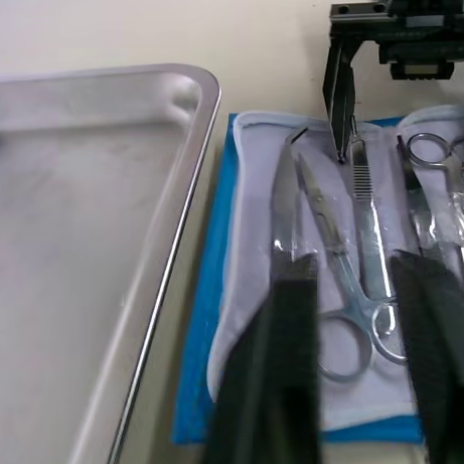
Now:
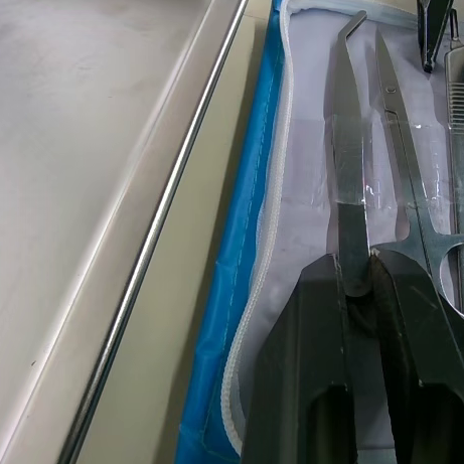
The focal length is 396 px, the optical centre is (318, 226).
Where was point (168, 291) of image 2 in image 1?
[173, 340]
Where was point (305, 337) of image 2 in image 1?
on the gripper
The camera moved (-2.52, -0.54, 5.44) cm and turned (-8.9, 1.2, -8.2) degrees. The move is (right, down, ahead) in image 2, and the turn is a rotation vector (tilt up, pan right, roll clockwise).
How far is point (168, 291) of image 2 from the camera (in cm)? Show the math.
Same point in image 1: (173, 340)
Lens distortion: small
With the camera's turn undone = (173, 340) rotated by (8.9, -1.2, 8.2) degrees = (158, 255)
Shift in y = 255 - 291 = -36 px
Pixels from centre = 255 - 226 = 29 px
Depth = (focal length * move down - pixels from centre * move ahead) / shift = (396 * (-0.54) - 29 * 5.44) / (-36) = (-213.84 - 157.76) / (-36) = -371.6 / (-36) = 10.3 cm
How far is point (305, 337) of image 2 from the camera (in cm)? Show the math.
Same point in image 1: it moves with the camera, so can't triangulate
Depth by eye ~ 6.4 cm
